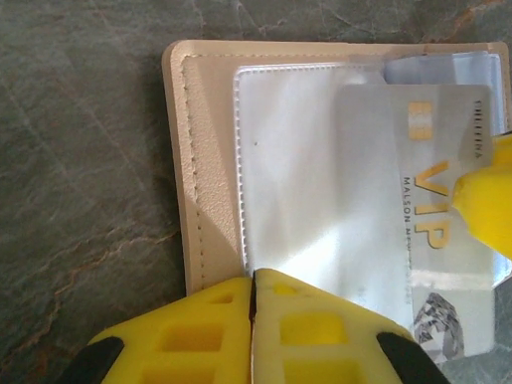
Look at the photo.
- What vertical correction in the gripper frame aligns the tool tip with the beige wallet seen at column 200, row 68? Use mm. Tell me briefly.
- The gripper should go 51 millimetres up.
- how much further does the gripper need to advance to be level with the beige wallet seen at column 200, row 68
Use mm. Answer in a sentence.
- Ignoring sideways offset, the beige wallet seen at column 200, row 68 is ahead of the fingertips along the gripper's pointing direction by 12 millimetres.
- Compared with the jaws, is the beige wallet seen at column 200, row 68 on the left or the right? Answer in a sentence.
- For alignment with the beige wallet seen at column 200, row 68, the direction of travel is left.
